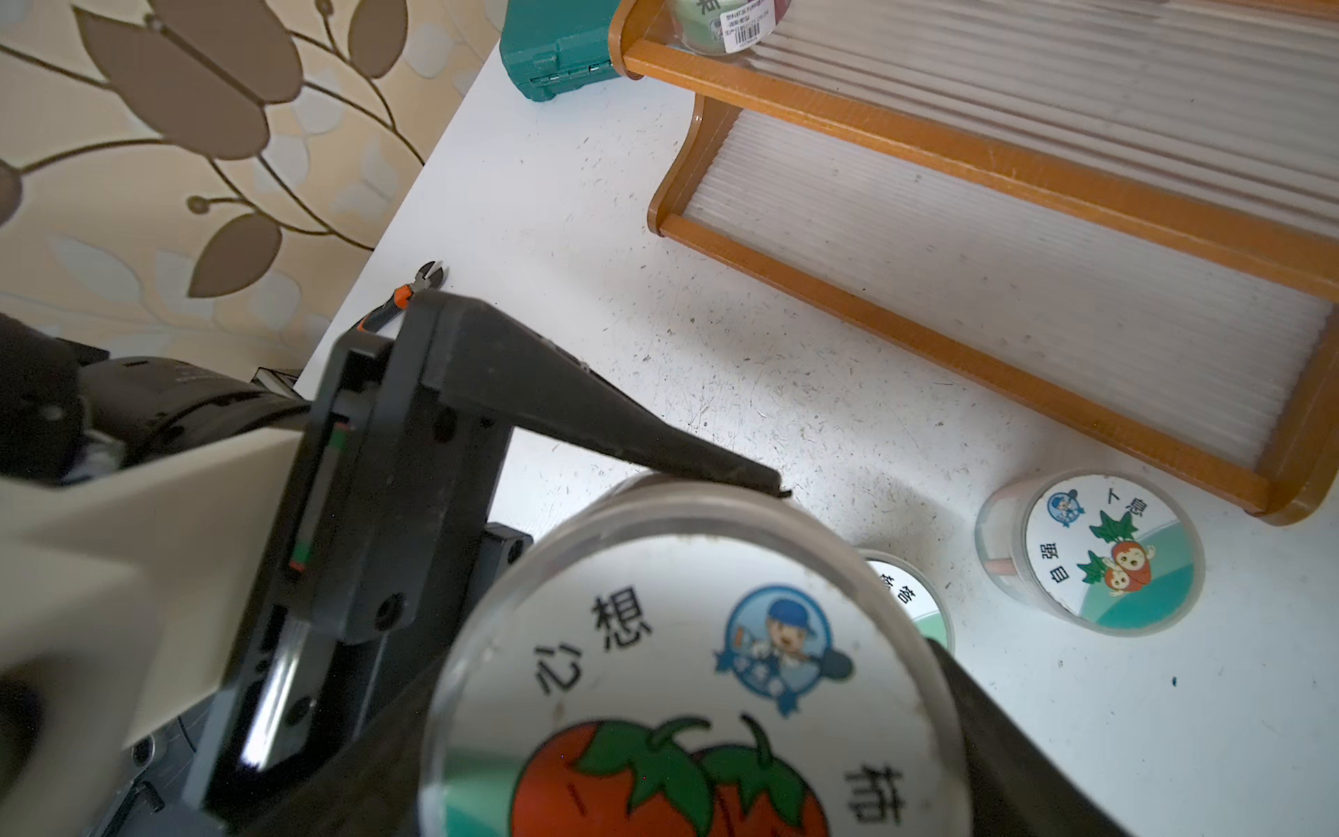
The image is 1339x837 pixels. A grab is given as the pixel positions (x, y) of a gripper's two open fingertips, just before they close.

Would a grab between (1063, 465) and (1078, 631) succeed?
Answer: Yes

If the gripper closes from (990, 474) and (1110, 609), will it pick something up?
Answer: No

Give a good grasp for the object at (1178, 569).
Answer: [[1072, 465], [1085, 632]]

